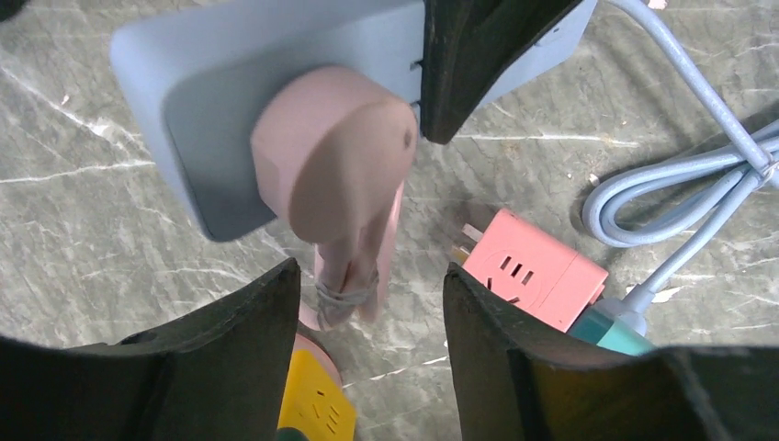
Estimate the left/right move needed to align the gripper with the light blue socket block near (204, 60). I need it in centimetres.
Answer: Left: 2.5 centimetres.
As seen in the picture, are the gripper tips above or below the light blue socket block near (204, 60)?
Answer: Below.
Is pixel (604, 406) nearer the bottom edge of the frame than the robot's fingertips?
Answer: Yes.
